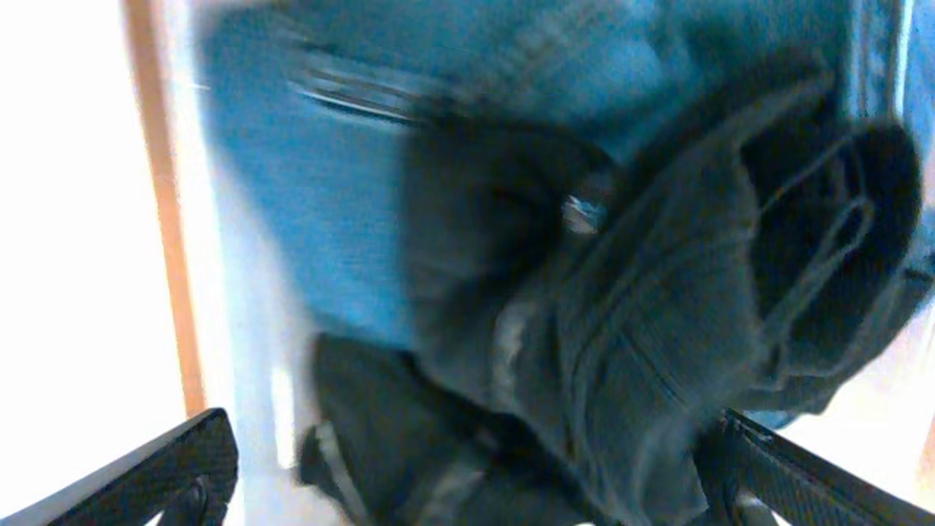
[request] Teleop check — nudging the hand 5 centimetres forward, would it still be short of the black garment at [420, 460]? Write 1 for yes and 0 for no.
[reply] 1
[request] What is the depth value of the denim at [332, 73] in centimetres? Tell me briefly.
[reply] The denim at [332, 73] sits about 17.7 centimetres away.
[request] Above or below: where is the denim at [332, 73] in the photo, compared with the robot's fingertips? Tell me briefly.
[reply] The denim at [332, 73] appears above the robot's fingertips in the photo.
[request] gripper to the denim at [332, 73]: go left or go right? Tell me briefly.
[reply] Left, as far as I can tell.
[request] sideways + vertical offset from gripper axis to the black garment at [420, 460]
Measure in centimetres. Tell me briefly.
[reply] 2.2 centimetres to the left and 10.7 centimetres down.
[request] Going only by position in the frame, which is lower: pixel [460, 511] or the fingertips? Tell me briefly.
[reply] Pixel [460, 511] is lower in the frame.
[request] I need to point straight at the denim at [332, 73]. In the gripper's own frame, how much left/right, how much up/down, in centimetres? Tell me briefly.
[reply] Go 5.0 centimetres to the left and 5.8 centimetres up.
